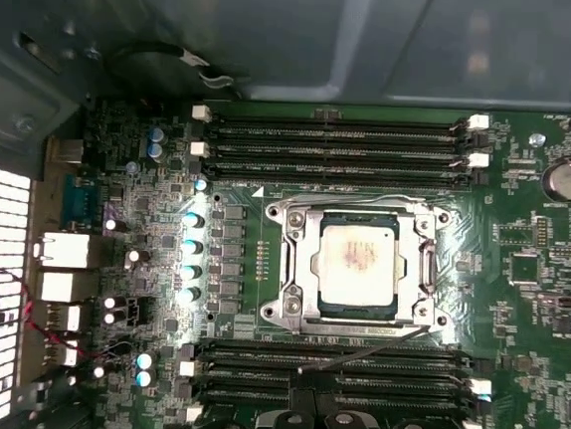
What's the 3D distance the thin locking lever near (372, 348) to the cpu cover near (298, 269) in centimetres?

I'd say 5.8 centimetres.

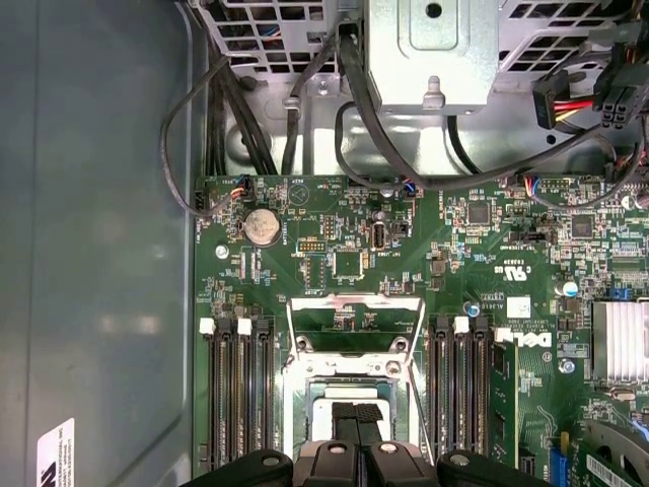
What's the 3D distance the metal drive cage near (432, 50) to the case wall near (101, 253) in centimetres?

I'd say 14.3 centimetres.

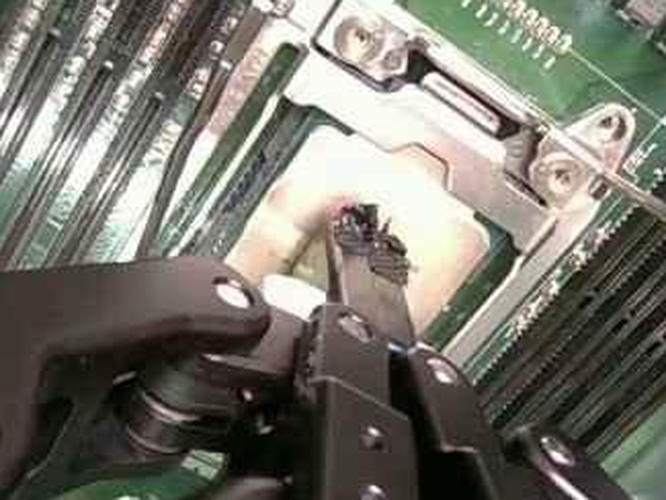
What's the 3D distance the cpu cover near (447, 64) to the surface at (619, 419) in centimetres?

I'd say 9.5 centimetres.

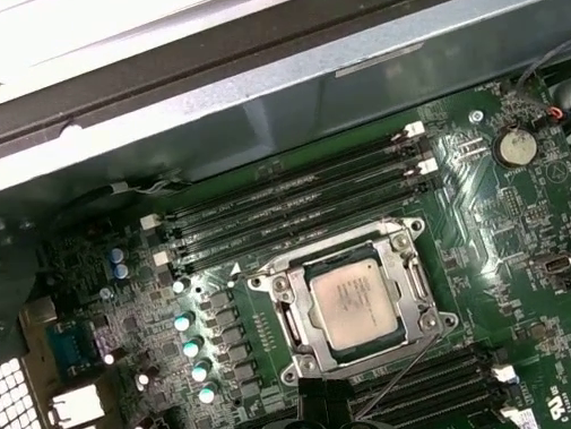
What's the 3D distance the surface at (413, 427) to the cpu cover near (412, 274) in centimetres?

I'd say 8.1 centimetres.

